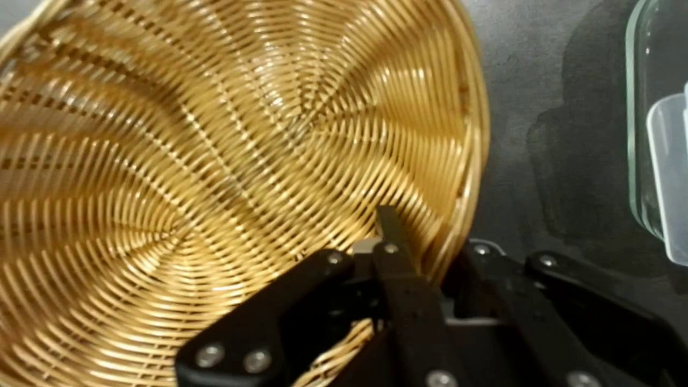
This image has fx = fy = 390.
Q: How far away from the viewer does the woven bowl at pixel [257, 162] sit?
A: roughly 0.19 metres
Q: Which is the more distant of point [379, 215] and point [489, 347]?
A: point [379, 215]
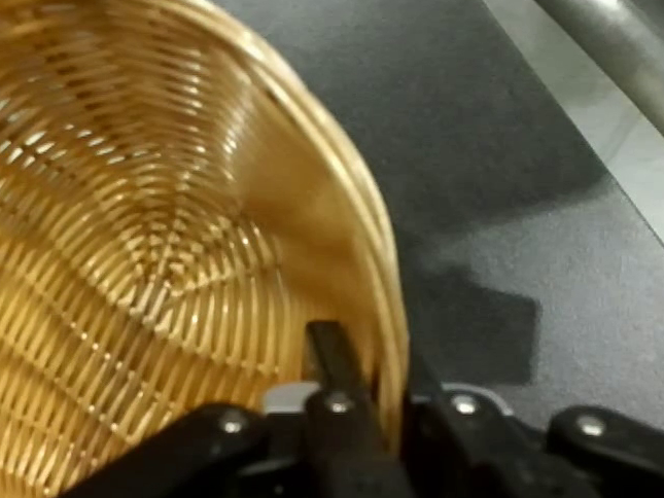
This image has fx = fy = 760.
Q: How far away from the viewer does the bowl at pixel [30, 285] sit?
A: roughly 0.21 metres
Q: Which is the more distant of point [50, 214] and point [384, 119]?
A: point [384, 119]
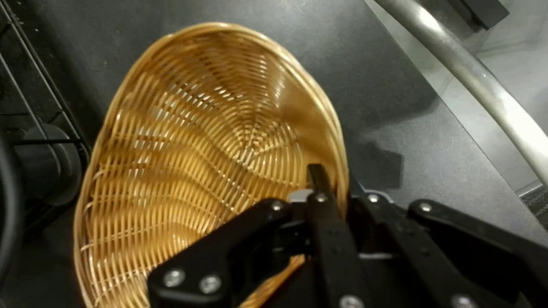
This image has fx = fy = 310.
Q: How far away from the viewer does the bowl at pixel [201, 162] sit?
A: roughly 0.23 metres
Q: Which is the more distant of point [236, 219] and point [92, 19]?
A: point [92, 19]
